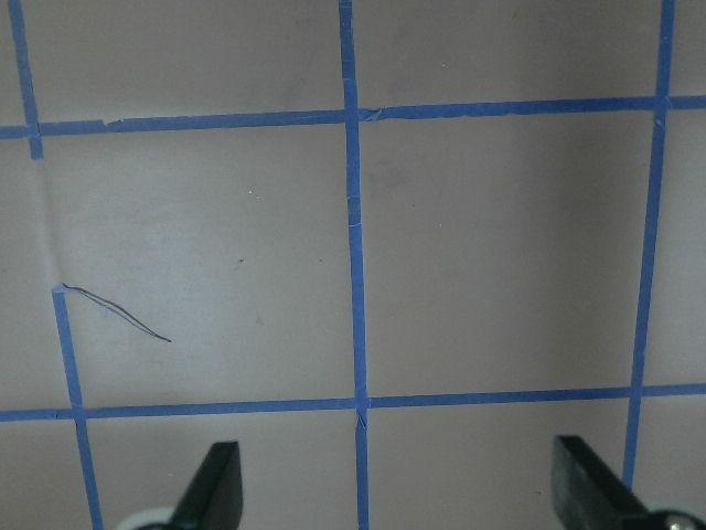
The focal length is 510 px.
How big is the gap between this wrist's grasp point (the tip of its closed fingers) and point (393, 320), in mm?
273

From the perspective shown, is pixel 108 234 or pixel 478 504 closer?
pixel 108 234

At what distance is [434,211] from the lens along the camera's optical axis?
0.41 m

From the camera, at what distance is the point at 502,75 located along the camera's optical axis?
0.39 metres

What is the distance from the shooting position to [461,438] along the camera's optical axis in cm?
45.6

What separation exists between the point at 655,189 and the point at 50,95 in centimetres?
47.8

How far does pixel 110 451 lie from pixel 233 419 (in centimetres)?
11.6

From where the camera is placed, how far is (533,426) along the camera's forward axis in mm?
454

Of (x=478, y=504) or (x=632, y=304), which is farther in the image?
(x=478, y=504)

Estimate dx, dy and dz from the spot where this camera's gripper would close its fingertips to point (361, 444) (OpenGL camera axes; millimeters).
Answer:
(-6, -102, -297)

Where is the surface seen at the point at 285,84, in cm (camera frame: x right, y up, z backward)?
(-5.3, 13.7, -39.0)

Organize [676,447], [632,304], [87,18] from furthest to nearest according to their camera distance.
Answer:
1. [676,447]
2. [632,304]
3. [87,18]

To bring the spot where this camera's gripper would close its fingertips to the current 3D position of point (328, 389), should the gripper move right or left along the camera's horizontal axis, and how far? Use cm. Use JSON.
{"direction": "left", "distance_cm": 3.5}

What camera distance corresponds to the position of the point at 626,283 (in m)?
0.42

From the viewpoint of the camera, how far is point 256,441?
1.496 feet

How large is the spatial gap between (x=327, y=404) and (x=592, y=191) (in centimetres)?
28.3

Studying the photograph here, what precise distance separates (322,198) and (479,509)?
31.8cm

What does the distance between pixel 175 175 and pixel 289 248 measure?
10.6cm

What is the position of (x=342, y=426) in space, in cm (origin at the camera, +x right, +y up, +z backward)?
(-1.1, -14.3, -45.3)

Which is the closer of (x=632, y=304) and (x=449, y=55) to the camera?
(x=449, y=55)

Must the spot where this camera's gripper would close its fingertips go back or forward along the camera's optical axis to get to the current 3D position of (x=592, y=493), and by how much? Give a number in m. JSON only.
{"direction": "back", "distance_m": 0.041}

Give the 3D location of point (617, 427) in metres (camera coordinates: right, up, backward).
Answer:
(0.233, -0.145, -0.455)

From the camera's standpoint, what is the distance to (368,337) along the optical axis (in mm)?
435

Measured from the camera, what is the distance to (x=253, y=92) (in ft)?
1.28

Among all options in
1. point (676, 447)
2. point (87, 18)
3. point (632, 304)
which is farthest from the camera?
point (676, 447)

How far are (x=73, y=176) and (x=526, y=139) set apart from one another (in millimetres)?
357

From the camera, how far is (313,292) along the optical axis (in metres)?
0.43
